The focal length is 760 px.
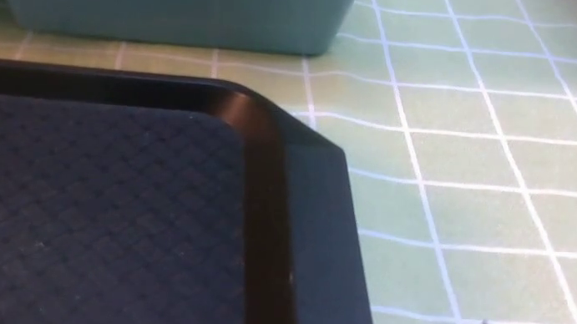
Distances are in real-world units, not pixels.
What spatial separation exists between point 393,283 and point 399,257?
14mm

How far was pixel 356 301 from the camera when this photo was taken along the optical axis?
24.1cm

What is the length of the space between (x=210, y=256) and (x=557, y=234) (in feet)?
0.474

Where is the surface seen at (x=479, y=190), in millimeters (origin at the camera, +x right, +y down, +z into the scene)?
(83, 13, 330)

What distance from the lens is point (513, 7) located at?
18.11 inches

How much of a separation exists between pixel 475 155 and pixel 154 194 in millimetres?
147

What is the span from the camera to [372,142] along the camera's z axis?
1.132ft

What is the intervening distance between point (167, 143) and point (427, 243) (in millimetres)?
117

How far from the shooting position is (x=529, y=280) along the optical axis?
293 mm

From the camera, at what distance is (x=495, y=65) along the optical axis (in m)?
0.408

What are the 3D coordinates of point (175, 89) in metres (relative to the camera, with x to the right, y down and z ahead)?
(-0.051, -0.032, 0.340)

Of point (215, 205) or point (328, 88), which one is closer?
point (215, 205)

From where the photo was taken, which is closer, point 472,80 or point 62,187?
point 62,187

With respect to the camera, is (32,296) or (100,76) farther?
(100,76)

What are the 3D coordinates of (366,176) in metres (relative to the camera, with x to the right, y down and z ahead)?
(0.034, 0.006, 0.327)

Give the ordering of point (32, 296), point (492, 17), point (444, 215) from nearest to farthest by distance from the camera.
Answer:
1. point (32, 296)
2. point (444, 215)
3. point (492, 17)

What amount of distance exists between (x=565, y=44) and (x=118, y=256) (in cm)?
28.9

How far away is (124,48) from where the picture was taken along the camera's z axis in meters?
0.376

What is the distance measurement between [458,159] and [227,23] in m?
0.128

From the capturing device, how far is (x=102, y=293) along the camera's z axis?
26.1 centimetres

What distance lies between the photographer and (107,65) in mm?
363

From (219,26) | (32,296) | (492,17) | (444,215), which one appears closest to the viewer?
(32,296)

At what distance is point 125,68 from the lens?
0.363 meters
